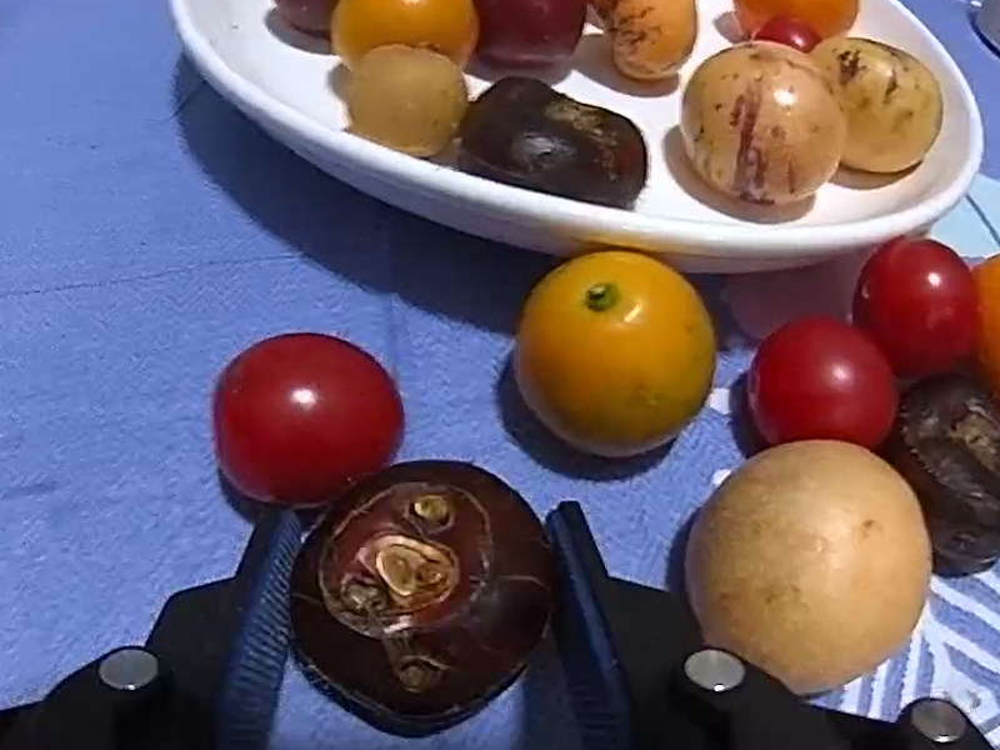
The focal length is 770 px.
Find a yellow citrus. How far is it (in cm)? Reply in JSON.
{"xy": [613, 351], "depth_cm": 12.4}
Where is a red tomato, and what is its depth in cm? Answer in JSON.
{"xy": [308, 416], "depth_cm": 11.8}
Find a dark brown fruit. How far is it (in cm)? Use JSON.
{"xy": [416, 594], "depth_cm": 10.3}
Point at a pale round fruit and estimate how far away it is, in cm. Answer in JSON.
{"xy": [806, 564], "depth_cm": 10.3}
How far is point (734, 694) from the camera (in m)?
0.07
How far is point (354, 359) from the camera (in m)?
0.13
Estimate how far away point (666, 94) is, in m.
0.22
